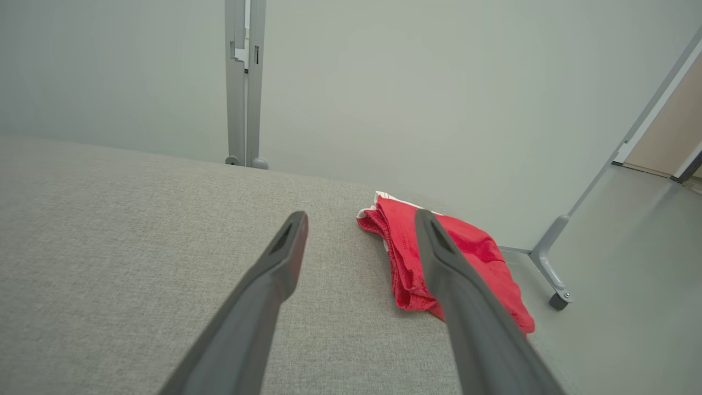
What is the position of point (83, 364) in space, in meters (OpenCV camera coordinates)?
(-0.165, 0.105, 0.156)

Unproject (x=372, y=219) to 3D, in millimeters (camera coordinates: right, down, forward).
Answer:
(29, 29, 339)

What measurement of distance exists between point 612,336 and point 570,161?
603mm

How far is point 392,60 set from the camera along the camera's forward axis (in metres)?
0.608

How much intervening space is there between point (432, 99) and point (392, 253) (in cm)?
51.7

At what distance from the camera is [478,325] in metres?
0.063

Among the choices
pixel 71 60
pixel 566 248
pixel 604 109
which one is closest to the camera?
pixel 71 60

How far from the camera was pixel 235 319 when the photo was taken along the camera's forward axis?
63mm

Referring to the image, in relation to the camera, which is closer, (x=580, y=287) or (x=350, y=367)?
(x=350, y=367)

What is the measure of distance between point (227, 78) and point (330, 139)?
27.3 centimetres

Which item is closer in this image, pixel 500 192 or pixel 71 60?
pixel 71 60

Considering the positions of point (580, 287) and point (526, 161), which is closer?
point (526, 161)

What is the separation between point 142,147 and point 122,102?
112mm

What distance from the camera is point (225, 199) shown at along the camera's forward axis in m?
0.324

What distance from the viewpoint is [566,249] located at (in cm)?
121.0

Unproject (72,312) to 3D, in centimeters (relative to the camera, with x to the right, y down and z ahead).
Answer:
(-19.4, 8.1, 17.8)

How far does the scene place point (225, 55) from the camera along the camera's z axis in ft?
1.885

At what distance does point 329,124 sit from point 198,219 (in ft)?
1.502

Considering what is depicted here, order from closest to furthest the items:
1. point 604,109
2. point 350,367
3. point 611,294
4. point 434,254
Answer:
point 434,254 < point 350,367 < point 604,109 < point 611,294

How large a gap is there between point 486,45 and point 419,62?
0.512ft

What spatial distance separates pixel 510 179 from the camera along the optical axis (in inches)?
31.39

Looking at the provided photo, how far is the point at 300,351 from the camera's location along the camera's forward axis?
0.199 meters

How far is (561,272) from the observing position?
1069 millimetres
